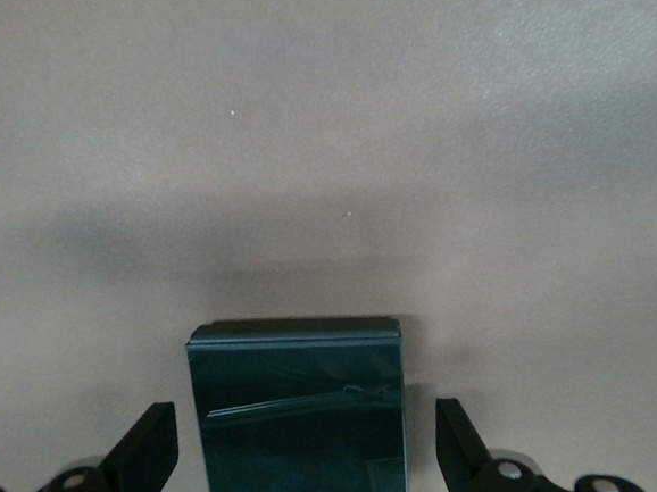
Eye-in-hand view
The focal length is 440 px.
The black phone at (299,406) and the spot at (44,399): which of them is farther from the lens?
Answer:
spot at (44,399)
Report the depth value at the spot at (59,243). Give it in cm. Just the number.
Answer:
15.7
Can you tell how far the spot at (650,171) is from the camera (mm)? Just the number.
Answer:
133
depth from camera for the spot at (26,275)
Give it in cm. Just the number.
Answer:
16.1
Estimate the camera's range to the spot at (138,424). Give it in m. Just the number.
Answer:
0.132
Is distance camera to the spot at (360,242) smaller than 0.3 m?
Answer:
yes
